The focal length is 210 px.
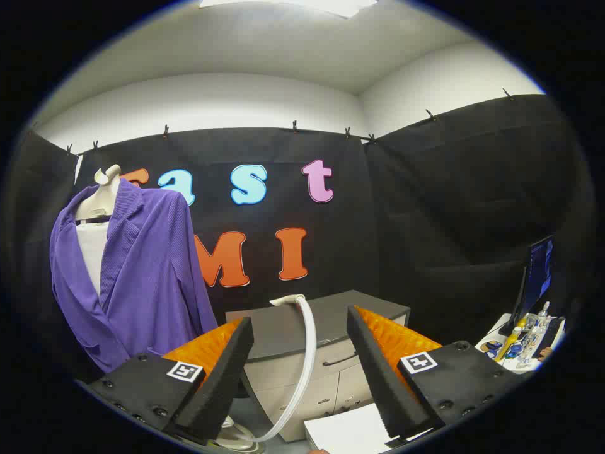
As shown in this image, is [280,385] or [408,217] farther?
[408,217]

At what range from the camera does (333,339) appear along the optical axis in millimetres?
441

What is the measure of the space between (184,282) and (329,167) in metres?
1.217

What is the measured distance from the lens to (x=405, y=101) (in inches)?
50.96

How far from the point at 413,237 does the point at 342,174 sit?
67.0cm

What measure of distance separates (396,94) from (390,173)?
3.238ft

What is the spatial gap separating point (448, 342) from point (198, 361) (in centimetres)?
140.9

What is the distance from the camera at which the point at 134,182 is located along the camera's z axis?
85.0 cm

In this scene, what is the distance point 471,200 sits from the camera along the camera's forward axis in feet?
2.733

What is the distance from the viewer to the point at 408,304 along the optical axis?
1126 millimetres

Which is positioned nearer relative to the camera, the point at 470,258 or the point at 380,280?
the point at 470,258

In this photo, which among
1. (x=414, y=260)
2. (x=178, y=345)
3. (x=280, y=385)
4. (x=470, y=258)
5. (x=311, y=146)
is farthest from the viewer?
(x=311, y=146)

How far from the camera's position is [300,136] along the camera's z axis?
128.7 centimetres

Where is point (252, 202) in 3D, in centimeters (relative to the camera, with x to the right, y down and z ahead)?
(-27.3, -15.4, 110.1)

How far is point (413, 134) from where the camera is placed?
1.135m

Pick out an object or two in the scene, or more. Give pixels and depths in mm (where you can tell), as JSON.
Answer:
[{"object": "cream mannequin torso", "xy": [95, 209]}, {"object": "monitor", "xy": [536, 277]}, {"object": "white steamer hose", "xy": [309, 352]}, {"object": "small table", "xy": [513, 364]}, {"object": "white sheet", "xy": [350, 432]}, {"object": "purple jacket", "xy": [143, 277], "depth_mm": 313}]

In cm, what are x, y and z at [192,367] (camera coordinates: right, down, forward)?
(-4.9, 7.1, 6.0)

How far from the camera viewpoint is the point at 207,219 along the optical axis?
3.250ft
